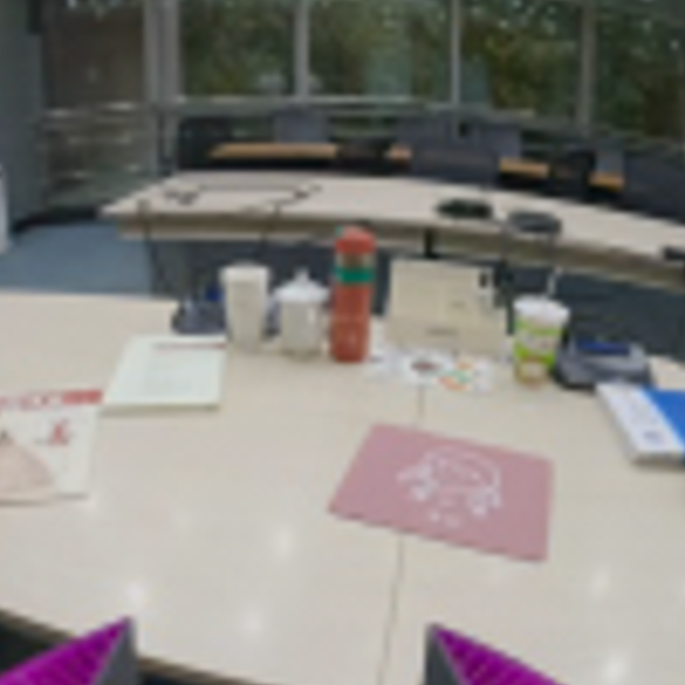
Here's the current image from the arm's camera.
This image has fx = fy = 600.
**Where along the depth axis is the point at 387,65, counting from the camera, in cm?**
517 cm

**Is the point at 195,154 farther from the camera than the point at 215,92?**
no

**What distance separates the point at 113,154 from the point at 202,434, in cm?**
534 cm

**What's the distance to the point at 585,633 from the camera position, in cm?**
52 cm

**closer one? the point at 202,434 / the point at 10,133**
the point at 202,434

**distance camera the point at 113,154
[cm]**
535 cm

